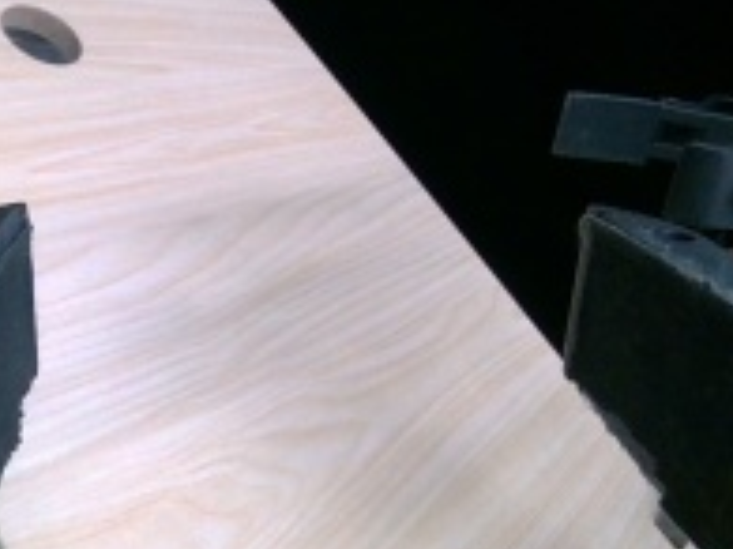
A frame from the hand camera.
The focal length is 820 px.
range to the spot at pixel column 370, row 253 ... 52.0cm.
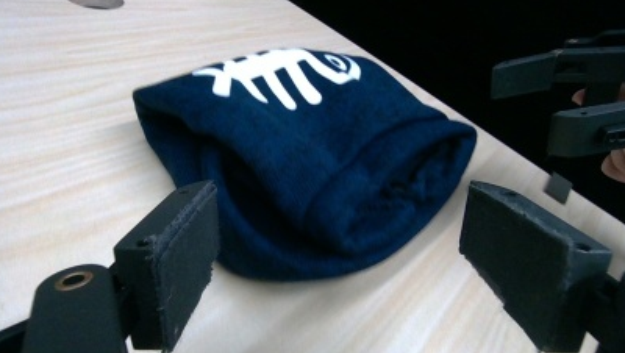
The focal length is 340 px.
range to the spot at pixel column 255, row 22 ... 39.8cm.
